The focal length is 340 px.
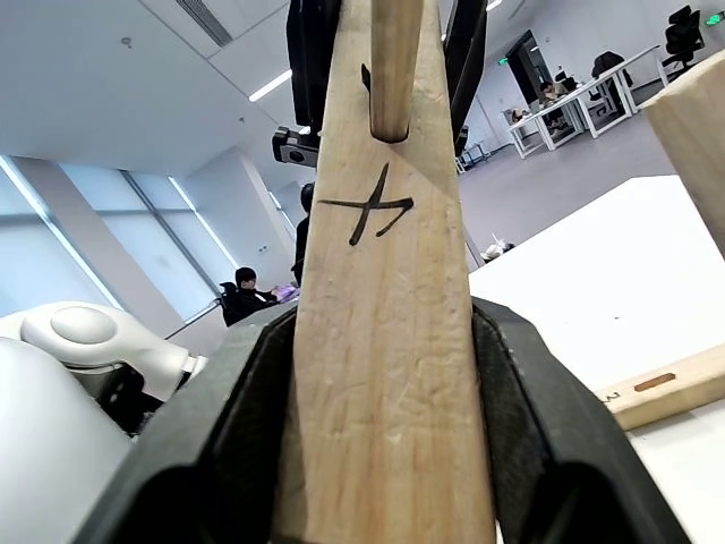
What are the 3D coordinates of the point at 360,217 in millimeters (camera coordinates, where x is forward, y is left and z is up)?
(90, 3, 19)

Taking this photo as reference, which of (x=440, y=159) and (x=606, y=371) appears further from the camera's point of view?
(x=606, y=371)

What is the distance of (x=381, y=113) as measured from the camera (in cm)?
9.3

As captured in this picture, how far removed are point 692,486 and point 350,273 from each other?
28.6cm

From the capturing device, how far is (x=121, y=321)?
0.269 m

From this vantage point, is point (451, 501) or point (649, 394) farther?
point (649, 394)

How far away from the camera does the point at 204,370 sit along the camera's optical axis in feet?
0.218

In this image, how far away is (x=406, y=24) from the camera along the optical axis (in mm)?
74

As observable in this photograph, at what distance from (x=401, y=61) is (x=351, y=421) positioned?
83 mm

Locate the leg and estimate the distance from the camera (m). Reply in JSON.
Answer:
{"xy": [385, 339], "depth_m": 0.079}

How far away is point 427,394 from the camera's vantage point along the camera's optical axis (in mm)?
73

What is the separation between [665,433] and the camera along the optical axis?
0.260 m

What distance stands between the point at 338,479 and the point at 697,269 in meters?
0.510

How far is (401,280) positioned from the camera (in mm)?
83

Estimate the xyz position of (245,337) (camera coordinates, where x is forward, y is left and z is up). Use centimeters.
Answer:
(7.2, 2.6, -1.0)

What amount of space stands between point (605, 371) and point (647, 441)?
93 mm

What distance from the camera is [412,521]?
0.064 meters

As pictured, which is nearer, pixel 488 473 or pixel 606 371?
pixel 488 473
